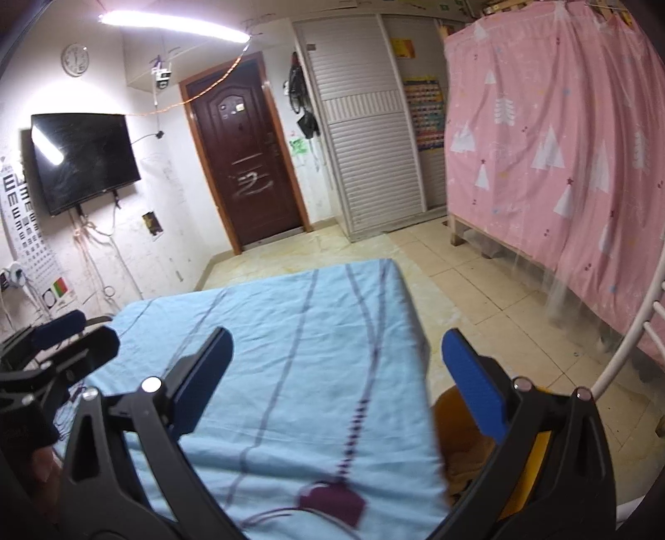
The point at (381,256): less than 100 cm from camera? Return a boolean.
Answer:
false
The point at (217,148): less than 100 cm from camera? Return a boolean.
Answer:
false
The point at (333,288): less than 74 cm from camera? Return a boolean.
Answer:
true
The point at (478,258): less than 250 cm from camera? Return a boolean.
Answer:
true
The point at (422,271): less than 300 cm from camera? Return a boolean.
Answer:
true
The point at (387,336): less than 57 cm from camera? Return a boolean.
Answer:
true
